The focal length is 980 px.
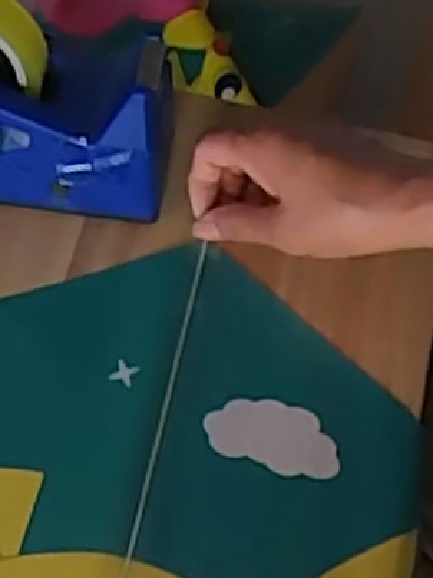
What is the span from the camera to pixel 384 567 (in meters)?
0.490

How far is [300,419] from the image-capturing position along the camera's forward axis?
52.9 centimetres

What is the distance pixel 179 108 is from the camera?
62.6 cm

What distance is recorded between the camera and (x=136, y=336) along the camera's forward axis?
535mm

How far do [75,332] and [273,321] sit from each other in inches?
4.34

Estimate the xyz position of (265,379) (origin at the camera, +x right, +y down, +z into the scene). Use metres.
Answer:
(0.027, 0.049, 0.536)

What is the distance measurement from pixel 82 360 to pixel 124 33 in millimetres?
768

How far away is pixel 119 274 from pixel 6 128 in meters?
0.103

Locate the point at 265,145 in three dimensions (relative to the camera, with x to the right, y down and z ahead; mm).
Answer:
(25, -73, 514)

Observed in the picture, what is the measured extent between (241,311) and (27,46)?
0.180 metres

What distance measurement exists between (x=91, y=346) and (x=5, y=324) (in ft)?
0.161

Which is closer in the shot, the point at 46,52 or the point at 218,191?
the point at 46,52

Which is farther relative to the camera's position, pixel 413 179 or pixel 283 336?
pixel 283 336

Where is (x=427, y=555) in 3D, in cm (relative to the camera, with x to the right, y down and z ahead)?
(11.9, 15.0, 55.4)

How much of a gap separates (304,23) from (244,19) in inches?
3.12

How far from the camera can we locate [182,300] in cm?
54.4

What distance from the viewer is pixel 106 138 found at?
52.1 centimetres

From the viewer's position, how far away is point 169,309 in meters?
0.543

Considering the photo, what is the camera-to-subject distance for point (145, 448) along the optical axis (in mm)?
512

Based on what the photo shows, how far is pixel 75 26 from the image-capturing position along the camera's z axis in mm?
1237

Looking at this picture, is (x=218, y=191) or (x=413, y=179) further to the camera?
(x=218, y=191)
